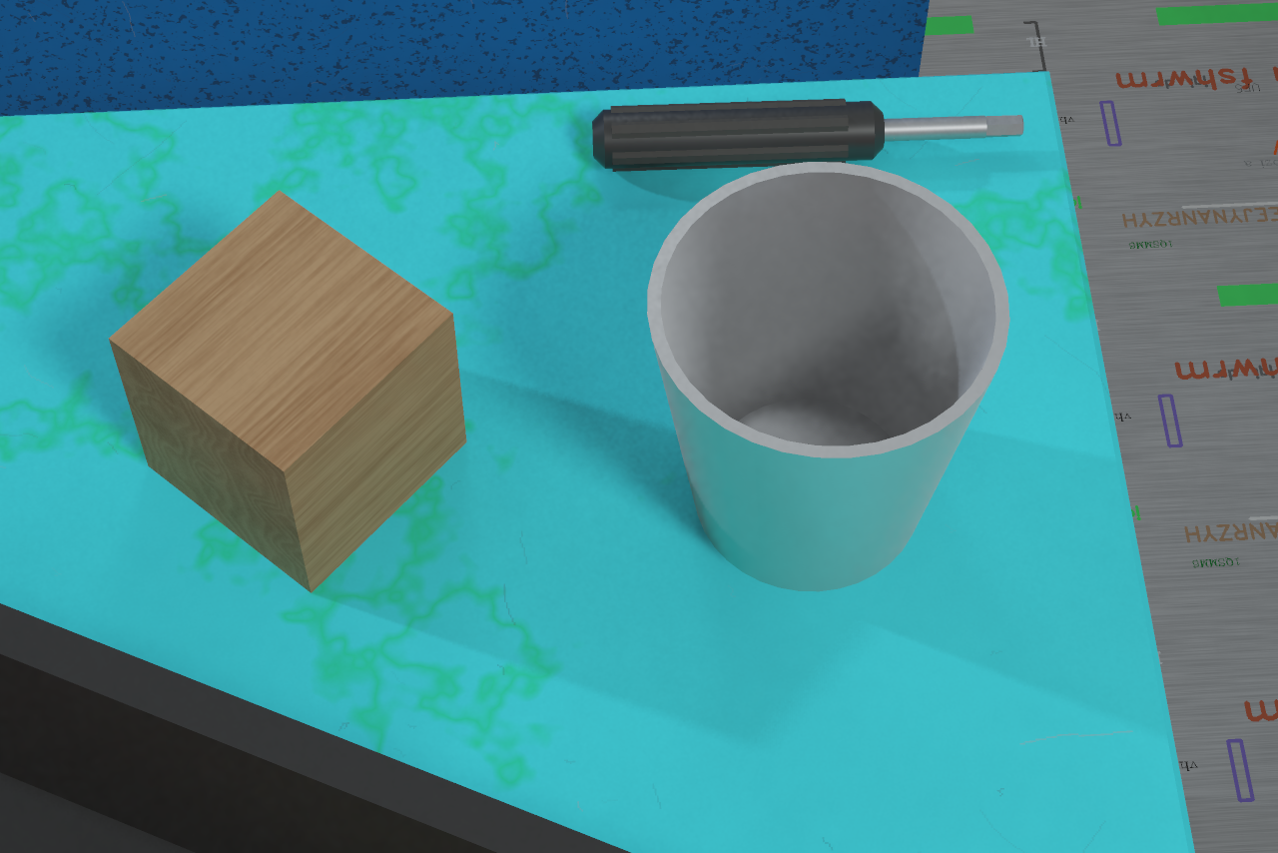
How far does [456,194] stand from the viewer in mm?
673

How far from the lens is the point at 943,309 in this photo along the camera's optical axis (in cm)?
58.5

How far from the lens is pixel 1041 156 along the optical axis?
68.0 centimetres

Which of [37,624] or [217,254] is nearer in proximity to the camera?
[37,624]

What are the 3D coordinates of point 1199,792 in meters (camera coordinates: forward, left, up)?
(1.568, -0.347, -0.227)

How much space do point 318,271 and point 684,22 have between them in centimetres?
41.4

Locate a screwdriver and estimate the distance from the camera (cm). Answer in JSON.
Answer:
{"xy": [768, 133], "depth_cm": 66.5}

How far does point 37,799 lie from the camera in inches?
22.66

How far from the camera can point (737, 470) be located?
555mm

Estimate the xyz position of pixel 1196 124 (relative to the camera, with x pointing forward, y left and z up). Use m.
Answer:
(1.853, -0.408, 0.221)

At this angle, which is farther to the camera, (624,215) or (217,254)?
(624,215)

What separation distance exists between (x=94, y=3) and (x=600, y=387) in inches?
15.48

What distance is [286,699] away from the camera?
593mm

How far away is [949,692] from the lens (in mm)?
594

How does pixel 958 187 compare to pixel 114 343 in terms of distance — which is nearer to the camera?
pixel 114 343

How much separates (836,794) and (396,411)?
5.30 inches

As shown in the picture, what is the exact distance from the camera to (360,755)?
503mm

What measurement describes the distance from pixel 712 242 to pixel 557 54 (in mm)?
425
